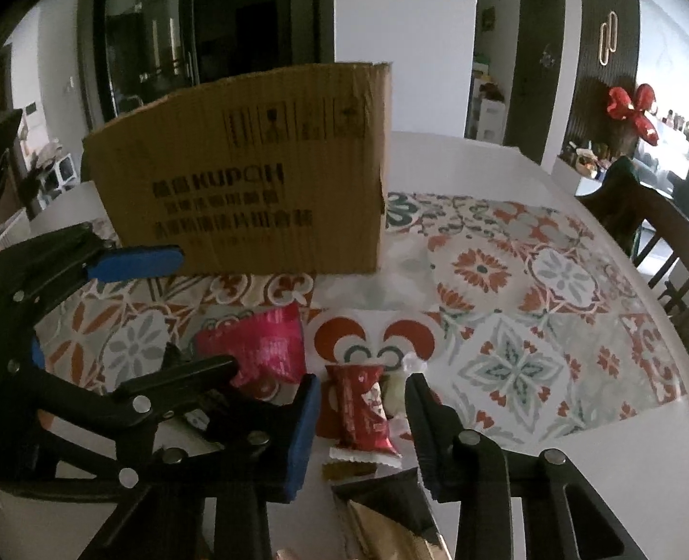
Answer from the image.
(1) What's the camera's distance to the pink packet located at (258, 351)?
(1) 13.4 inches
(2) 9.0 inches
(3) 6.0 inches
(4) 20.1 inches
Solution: (3) 6.0 inches
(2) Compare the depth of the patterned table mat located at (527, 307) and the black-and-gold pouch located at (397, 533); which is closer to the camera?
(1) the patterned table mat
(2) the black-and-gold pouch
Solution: (2) the black-and-gold pouch
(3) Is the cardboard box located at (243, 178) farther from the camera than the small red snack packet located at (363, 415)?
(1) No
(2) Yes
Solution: (2) Yes
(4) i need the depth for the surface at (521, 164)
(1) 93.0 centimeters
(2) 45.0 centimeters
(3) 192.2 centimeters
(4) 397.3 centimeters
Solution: (2) 45.0 centimeters
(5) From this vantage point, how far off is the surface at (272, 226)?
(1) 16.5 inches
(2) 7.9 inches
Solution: (2) 7.9 inches
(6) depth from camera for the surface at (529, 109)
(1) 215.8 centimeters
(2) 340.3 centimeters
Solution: (1) 215.8 centimeters
